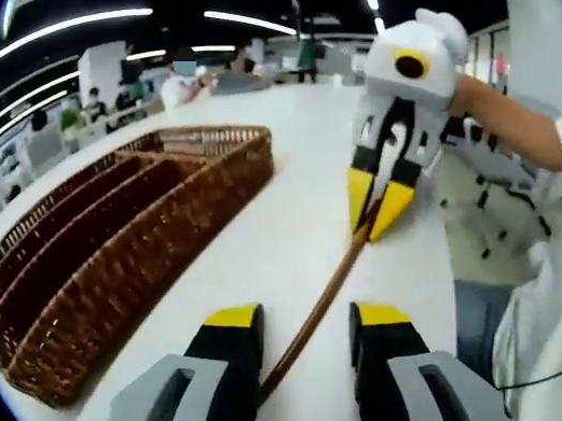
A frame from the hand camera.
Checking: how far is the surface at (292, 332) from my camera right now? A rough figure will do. approx. 11 cm
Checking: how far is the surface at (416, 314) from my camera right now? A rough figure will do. approx. 11 cm
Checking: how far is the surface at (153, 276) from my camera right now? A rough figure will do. approx. 13 cm
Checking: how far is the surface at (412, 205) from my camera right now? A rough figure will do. approx. 20 cm
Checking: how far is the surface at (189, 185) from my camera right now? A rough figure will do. approx. 16 cm
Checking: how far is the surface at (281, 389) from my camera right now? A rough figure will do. approx. 8 cm
